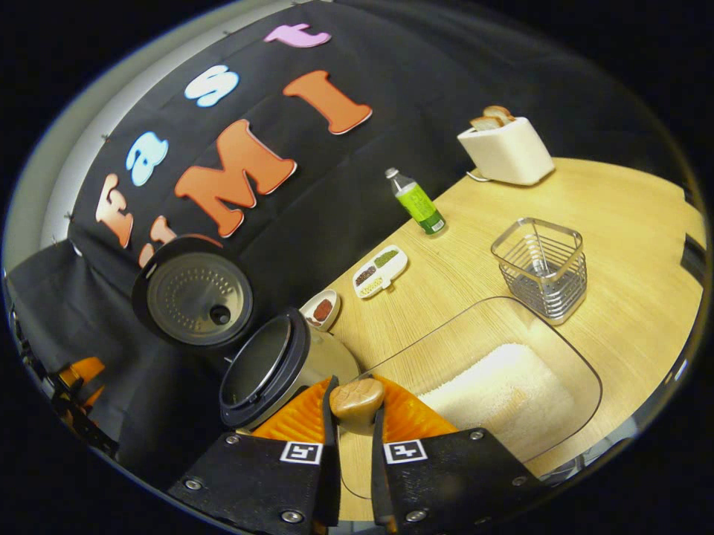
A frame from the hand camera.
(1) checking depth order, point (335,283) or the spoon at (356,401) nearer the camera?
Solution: spoon at (356,401)
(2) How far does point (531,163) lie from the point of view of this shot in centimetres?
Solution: 35.9
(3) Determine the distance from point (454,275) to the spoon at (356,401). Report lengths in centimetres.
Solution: 38.5
